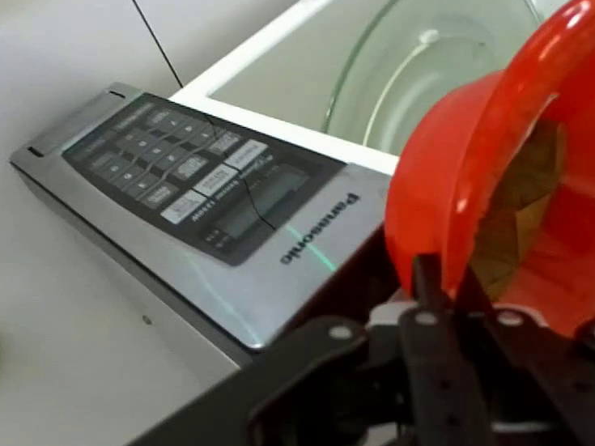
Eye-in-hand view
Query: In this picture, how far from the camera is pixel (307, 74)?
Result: Estimated at 47.4 cm.
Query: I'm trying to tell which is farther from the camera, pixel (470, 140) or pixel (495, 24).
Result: The farther one is pixel (495, 24).
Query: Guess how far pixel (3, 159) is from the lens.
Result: Approximately 41.1 cm.
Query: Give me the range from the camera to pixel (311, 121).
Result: 49.0 cm.
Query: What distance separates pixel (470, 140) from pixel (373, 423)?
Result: My estimate is 7.0 cm.
